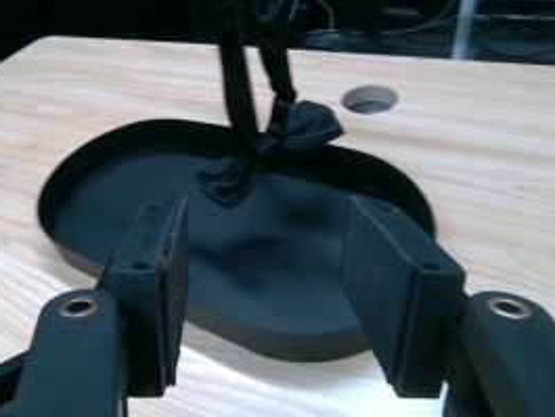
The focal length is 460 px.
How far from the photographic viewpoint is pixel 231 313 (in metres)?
0.274

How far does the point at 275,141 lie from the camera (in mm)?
289

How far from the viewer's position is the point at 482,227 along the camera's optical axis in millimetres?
305

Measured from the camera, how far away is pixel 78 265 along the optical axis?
306 mm

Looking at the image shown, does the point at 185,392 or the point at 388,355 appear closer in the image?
the point at 388,355

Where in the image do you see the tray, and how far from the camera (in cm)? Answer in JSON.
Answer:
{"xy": [70, 174], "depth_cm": 37.5}

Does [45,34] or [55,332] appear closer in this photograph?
[55,332]

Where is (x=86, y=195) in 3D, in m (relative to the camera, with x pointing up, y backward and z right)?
(0.011, -0.378, -0.164)

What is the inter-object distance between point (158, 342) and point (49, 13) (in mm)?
1588

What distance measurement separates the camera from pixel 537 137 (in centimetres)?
36.2

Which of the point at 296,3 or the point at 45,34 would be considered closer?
the point at 45,34

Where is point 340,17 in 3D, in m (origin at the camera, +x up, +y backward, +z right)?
(0.782, -1.913, 0.252)

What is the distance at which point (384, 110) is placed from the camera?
434 mm

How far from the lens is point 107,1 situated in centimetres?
144.9

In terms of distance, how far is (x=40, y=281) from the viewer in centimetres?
31.4

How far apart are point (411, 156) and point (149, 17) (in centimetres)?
151.4

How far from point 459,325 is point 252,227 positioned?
25.4 cm

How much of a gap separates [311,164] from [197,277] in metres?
0.123
